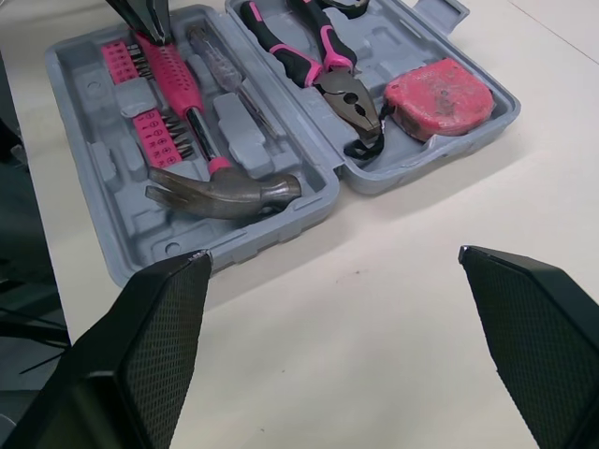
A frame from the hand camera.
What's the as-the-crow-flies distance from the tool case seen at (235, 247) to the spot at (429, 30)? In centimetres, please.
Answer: 21.1 centimetres
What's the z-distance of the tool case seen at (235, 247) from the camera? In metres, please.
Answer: 0.177 metres
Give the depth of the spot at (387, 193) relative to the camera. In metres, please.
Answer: 0.212 metres
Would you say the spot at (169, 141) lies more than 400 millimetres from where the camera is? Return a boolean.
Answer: False
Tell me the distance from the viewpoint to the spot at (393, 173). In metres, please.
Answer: 0.199 metres
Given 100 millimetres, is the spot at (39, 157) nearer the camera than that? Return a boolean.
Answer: False
